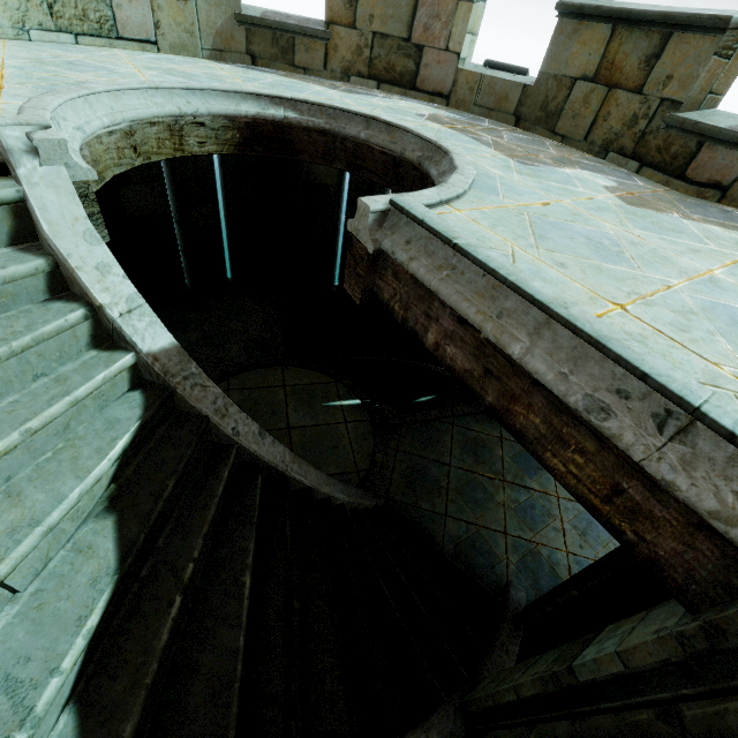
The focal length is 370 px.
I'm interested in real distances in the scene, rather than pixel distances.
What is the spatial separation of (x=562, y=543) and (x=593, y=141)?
19.1 feet

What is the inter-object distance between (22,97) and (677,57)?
6346 mm

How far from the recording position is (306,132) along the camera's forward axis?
183 inches

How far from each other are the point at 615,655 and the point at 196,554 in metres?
2.37

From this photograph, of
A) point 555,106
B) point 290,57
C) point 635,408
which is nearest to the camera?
point 635,408

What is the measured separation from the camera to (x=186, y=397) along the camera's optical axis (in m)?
2.73

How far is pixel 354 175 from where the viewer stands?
24.7 feet

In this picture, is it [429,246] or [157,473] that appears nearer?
[429,246]

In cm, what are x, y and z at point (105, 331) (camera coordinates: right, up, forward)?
(-180, 26, 252)

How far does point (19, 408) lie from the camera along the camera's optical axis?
208cm

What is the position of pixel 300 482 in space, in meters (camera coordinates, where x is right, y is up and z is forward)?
(-0.67, -1.11, 3.62)

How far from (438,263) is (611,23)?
16.8 ft

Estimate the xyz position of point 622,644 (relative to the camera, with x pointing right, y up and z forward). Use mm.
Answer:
(1125, -1222, 1640)

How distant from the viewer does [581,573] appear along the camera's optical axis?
3.44 meters

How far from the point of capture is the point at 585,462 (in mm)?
1593

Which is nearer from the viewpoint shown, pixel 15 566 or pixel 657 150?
pixel 15 566

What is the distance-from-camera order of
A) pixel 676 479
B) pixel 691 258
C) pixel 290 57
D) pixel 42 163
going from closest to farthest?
1. pixel 676 479
2. pixel 42 163
3. pixel 691 258
4. pixel 290 57

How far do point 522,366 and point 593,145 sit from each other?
5.11 m

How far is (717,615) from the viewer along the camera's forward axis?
125 cm

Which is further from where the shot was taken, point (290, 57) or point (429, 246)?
point (290, 57)

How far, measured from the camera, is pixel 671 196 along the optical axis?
396cm

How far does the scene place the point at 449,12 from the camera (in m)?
5.63

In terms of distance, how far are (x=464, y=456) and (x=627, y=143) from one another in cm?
504
